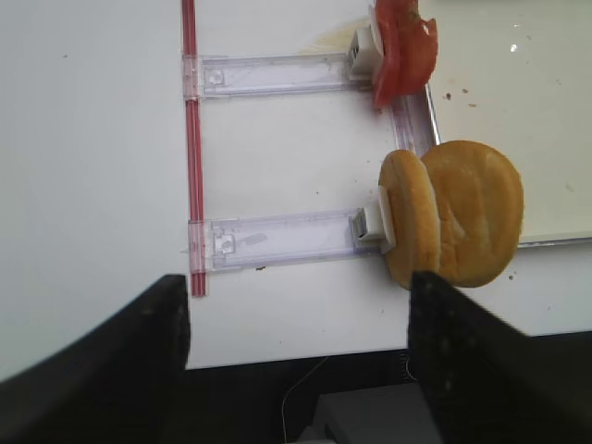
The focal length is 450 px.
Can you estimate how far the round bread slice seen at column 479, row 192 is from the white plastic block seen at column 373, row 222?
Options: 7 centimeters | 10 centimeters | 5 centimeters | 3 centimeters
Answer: 7 centimeters
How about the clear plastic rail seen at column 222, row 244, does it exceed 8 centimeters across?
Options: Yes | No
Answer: No
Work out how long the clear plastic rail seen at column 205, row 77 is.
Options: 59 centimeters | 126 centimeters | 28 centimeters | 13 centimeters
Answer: 13 centimeters
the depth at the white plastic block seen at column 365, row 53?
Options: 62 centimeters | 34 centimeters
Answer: 34 centimeters
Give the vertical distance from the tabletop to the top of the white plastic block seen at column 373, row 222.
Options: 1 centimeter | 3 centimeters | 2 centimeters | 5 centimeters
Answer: 5 centimeters
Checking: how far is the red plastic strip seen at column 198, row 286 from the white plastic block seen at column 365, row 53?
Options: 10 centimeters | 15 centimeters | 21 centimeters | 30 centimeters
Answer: 21 centimeters
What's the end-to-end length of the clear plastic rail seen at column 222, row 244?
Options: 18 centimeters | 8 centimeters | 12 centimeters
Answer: 12 centimeters
